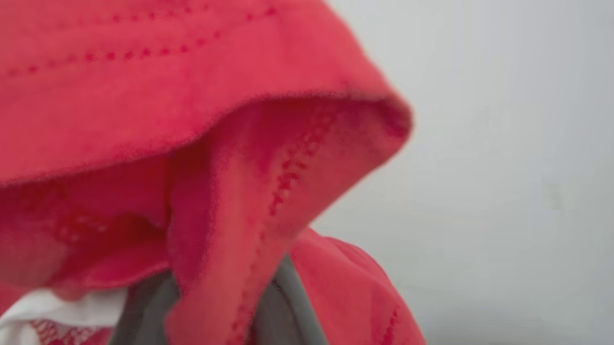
Operator: What's the distance to the spot at pixel column 475, row 262 from the camera position in cm?
Robot: about 55.9 cm
Operator: Please compute the straight-line distance between the spot at pixel column 566, row 238 and the spot at pixel column 517, row 134. I need it in cm.
Robot: about 13.0 cm
Operator: When you look at this picture and think about how far things are from the camera, which would you say is nearer, the spot at pixel column 566, row 238 or the spot at pixel column 421, row 243?
Robot: the spot at pixel column 566, row 238
Operator: Give me the range from the camera to the spot at pixel column 517, row 134. I need it in cm.
Robot: about 48.7 cm
Operator: Looking at this photo, what's the depth of the spot at pixel column 578, row 333 in cm?
Robot: about 52.4 cm
